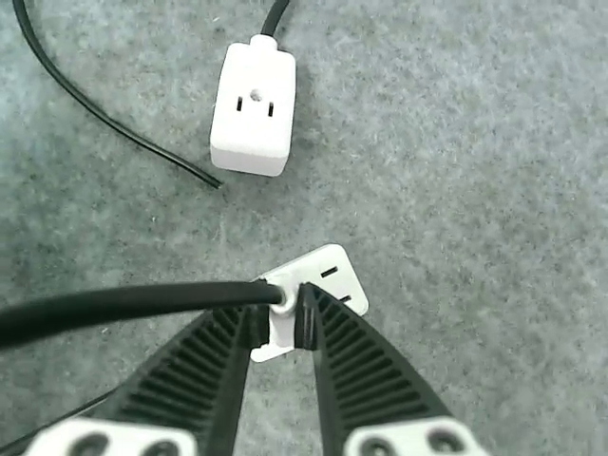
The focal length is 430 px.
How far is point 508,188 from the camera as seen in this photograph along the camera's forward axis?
20.9 centimetres

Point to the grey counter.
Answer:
(494, 142)

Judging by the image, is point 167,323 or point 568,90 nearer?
point 167,323

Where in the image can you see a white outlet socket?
(323, 279)

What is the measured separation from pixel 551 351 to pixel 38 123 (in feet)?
0.85

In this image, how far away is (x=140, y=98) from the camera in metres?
0.21

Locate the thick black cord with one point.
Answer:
(124,304)

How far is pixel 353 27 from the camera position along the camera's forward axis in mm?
210

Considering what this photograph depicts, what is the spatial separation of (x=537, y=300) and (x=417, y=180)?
0.08 meters

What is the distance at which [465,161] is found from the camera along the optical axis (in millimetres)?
209

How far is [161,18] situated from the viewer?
0.21 metres

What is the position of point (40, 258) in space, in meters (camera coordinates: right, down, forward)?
(-0.111, 0.015, 0.186)

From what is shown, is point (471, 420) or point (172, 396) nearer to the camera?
point (172, 396)

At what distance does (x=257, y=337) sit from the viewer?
0.12 m

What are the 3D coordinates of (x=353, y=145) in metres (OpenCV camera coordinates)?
(0.026, -0.037, 0.203)

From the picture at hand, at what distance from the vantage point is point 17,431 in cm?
17.0

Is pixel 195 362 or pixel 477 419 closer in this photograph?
pixel 195 362

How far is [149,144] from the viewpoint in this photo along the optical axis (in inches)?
7.74

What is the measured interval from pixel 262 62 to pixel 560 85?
155 mm

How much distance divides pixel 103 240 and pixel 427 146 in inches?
6.14
